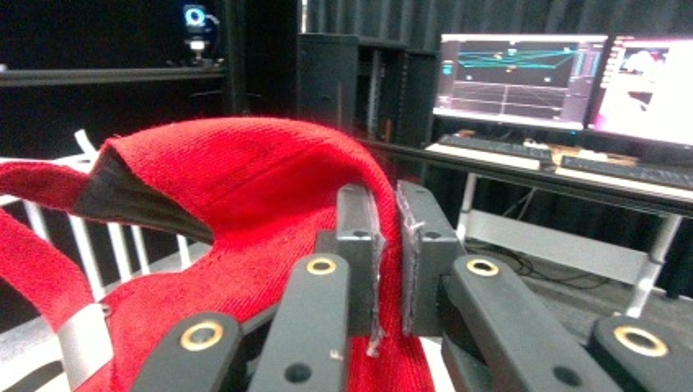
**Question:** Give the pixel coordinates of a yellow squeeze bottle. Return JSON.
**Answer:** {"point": null}

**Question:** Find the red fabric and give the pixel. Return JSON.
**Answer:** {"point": [245, 213]}

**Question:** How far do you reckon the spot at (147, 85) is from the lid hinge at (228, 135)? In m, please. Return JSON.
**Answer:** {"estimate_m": null}

